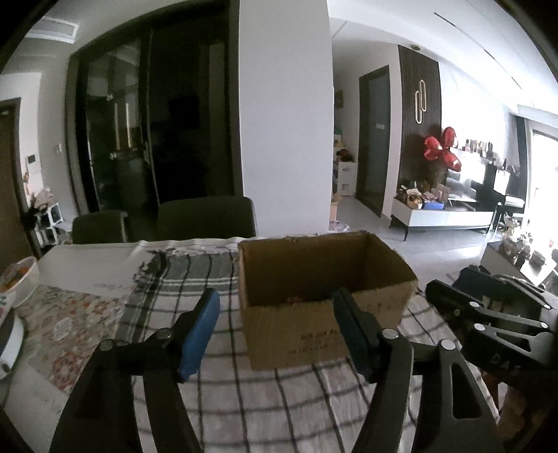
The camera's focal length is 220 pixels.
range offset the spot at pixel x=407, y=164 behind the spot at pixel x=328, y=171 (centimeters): 71
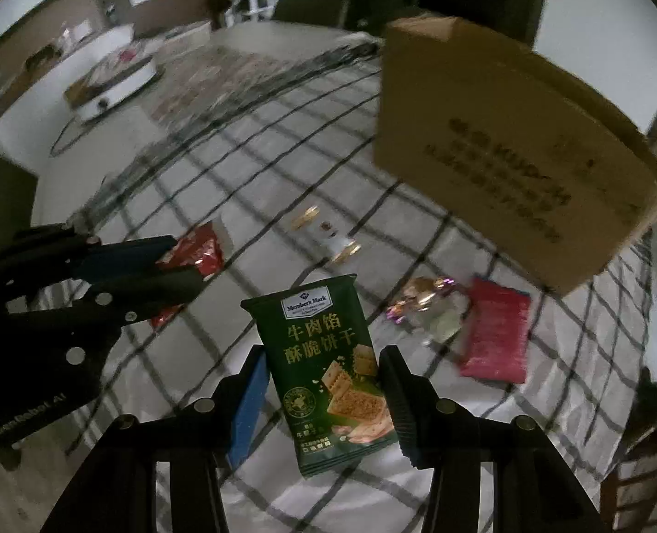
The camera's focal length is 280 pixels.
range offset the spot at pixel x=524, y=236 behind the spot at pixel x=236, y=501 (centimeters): 6
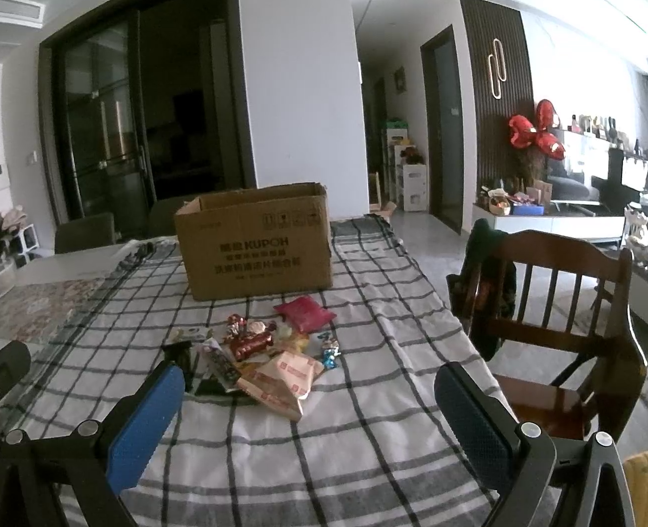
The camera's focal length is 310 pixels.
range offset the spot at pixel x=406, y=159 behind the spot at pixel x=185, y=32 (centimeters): 228
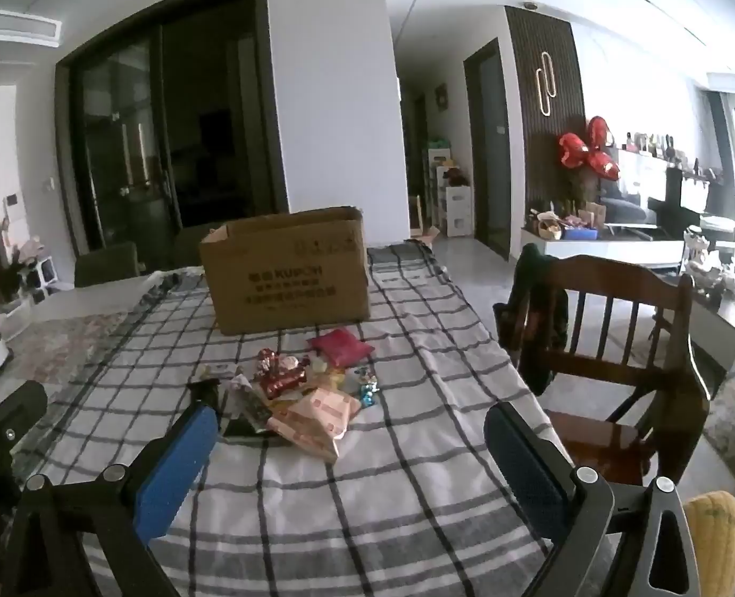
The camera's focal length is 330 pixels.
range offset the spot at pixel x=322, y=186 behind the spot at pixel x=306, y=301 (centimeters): 106
